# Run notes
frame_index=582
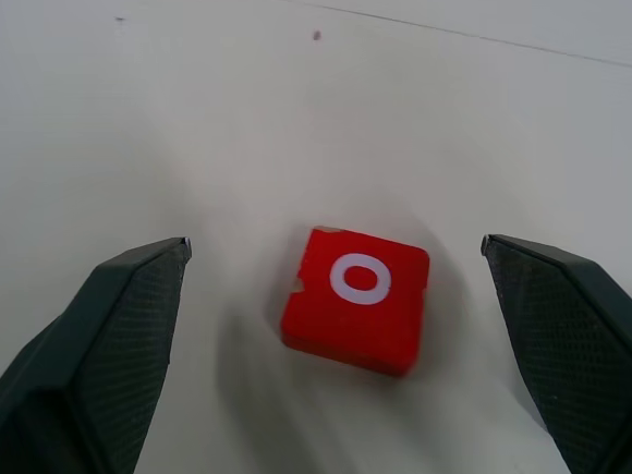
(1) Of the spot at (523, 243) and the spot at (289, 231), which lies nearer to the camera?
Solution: the spot at (523, 243)
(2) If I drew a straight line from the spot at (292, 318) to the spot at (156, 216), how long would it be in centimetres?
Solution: 5.4 centimeters
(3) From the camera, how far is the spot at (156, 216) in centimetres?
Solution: 12.5 centimeters
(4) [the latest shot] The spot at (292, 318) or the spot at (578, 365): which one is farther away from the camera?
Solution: the spot at (292, 318)
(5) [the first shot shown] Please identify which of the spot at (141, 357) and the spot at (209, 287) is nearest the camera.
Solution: the spot at (141, 357)
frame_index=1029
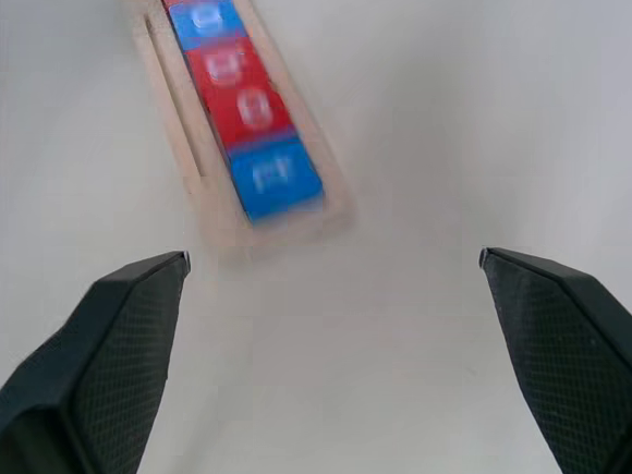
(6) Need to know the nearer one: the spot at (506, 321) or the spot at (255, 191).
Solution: the spot at (506, 321)
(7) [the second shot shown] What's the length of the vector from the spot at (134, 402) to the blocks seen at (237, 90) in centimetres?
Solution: 16.2 centimeters
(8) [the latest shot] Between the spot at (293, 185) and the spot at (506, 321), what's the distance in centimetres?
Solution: 11.0 centimeters
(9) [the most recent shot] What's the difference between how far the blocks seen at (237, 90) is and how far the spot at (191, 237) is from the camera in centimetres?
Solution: 2.7 centimeters
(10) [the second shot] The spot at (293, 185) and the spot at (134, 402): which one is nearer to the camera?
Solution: the spot at (134, 402)
